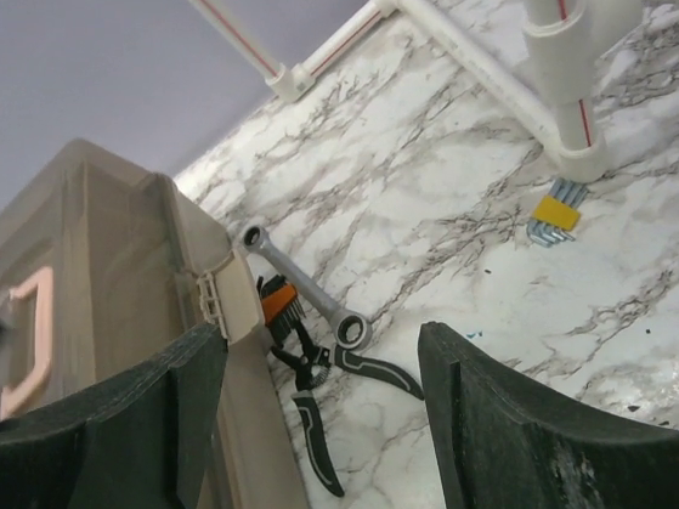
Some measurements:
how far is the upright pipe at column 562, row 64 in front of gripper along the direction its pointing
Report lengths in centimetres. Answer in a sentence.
The axial distance from the jaws to the upright pipe at column 562, row 64 is 19 centimetres.
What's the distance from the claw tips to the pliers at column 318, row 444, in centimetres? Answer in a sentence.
Distance from the claw tips to the pliers at column 318, row 444 is estimated at 31 centimetres.
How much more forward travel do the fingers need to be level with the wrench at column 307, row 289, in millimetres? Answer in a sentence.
The forward distance from the fingertips along the approach axis to the wrench at column 307, row 289 is 234 millimetres.
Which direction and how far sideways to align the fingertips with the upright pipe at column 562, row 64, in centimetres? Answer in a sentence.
To be in line with the upright pipe at column 562, row 64, the fingertips should slide 14 centimetres to the right.
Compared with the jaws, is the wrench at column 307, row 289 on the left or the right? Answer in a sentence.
For alignment with the wrench at column 307, row 289, the direction of travel is left.
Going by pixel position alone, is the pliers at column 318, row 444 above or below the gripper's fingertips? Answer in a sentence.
The pliers at column 318, row 444 appears below the gripper's fingertips in the 2D image.
